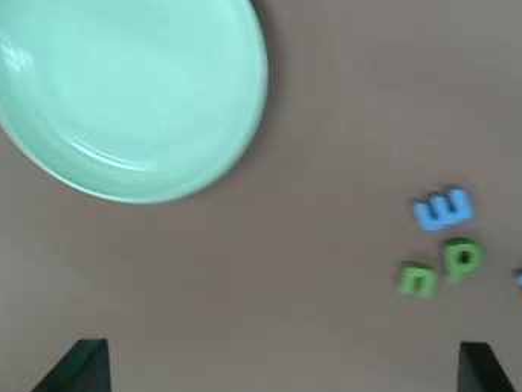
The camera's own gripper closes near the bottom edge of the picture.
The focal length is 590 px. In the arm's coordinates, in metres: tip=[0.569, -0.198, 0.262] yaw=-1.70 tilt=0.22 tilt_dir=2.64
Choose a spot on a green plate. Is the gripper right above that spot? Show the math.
Green plate: pixel (118, 51)
Where the gripper would land: (337, 128)
Gap right in the picture: about -0.152 m
Gap up in the picture: about 0.056 m
Picture right, in the arm's axes = (cos(yaw), sin(yaw)) = (cos(-1.70), sin(-1.70)) = (-0.129, -0.992)
Picture up, in the arm's axes = (-sin(yaw), cos(yaw)) = (0.992, -0.129)
Move = gap right * picture right + gap up * picture up = -0.152 * (-0.129, -0.992) + 0.056 * (0.992, -0.129) = (0.075, 0.144) m
Target = tip + move = (0.569, -0.198) + (0.075, 0.144) = (0.644, -0.054) m
Length of the move = sqrt(0.075^2 + 0.144^2) = 0.162 m
Lined up (within 0.02 m)? 0.162 >= 0.02, so no
